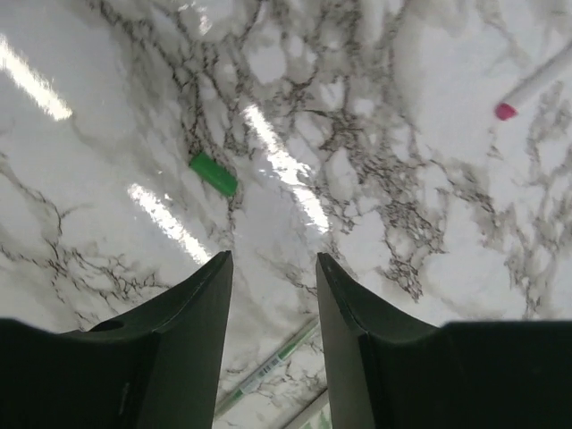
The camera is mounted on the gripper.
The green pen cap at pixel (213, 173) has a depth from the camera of 208 millimeters.
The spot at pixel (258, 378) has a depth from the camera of 320 millimeters.
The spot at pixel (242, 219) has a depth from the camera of 238 millimeters.
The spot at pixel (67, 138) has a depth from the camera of 185 millimeters.
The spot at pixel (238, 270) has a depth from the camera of 257 millimeters.
